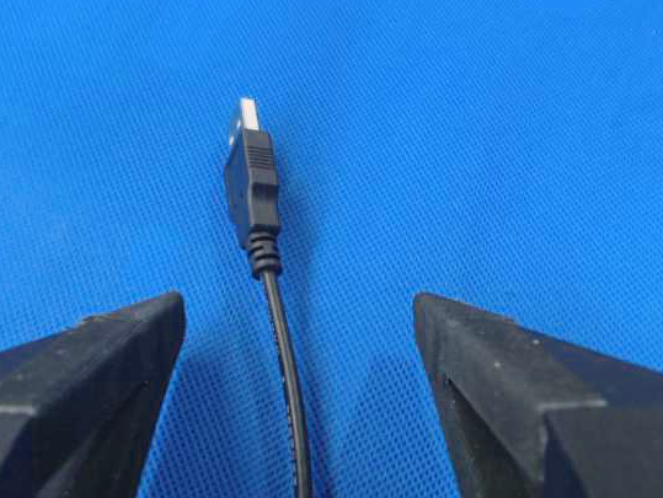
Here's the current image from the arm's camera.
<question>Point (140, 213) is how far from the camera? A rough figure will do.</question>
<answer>198 mm</answer>
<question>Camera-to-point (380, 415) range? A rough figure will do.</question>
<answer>172 mm</answer>
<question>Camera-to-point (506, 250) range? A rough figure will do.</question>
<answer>200 mm</answer>
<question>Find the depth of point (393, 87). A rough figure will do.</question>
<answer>228 mm</answer>
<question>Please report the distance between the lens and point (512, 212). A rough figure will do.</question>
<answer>207 mm</answer>
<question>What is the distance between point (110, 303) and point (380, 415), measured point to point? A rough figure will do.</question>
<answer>67 mm</answer>
